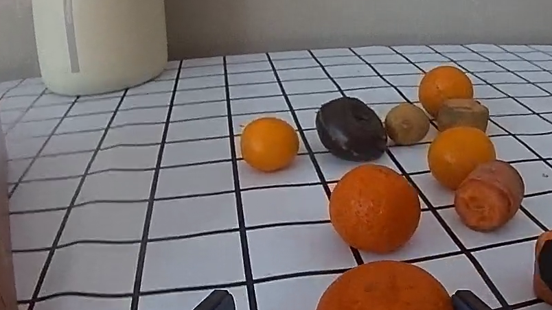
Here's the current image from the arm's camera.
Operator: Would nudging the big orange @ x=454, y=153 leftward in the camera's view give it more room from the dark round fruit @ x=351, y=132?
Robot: no
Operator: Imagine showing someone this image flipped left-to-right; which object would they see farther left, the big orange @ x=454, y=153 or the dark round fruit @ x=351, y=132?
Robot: the big orange
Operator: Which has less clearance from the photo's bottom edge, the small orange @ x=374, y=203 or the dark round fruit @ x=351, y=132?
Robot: the small orange
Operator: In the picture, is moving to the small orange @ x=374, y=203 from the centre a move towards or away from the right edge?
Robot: towards
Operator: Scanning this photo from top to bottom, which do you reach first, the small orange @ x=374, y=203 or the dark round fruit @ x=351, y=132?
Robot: the dark round fruit
